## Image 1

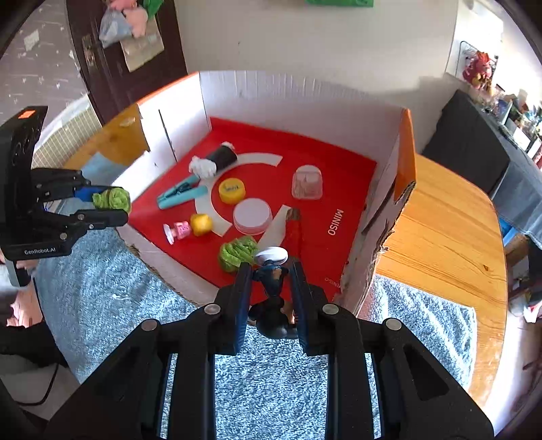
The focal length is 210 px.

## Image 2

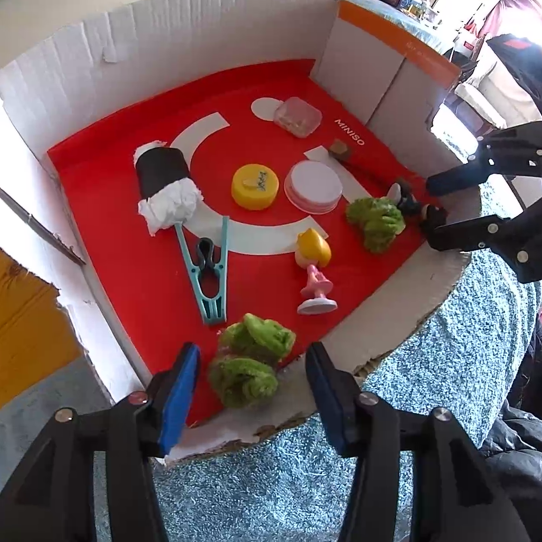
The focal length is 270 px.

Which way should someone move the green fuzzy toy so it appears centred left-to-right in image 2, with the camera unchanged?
left
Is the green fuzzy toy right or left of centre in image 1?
left
